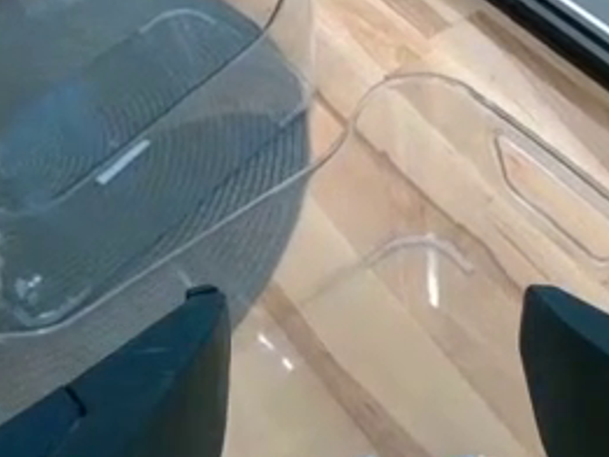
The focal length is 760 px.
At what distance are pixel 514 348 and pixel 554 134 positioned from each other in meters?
0.14

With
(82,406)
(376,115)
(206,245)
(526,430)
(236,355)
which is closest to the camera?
(82,406)

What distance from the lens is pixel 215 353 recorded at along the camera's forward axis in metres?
0.10

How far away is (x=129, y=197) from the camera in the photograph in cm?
45.2

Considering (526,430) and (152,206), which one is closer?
(526,430)

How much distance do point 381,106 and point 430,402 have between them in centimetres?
19.2

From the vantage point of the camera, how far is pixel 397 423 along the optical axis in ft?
1.17

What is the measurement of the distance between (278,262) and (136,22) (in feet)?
0.77

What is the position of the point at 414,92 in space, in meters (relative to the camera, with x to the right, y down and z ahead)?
(0.069, -0.085, 0.472)

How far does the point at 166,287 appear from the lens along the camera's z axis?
41.3cm

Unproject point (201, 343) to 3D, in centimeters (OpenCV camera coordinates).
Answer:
(-1.2, 1.3, 8.9)

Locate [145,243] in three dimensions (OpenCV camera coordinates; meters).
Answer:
(-0.089, 0.008, 0.431)

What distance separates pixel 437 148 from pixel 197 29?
0.20 meters

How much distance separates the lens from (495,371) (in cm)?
36.3

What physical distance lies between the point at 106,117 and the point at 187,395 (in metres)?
0.43

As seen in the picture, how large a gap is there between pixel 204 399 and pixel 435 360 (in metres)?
0.29

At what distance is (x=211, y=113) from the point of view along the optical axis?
1.566ft

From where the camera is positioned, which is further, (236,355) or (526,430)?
(236,355)

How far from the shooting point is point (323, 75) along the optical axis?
1.613 feet

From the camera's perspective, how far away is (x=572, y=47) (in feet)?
1.53

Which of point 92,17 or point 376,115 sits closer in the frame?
point 376,115

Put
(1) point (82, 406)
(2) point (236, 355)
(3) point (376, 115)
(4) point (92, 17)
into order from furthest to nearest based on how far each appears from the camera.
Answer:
(4) point (92, 17) > (3) point (376, 115) > (2) point (236, 355) > (1) point (82, 406)

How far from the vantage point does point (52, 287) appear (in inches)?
16.65
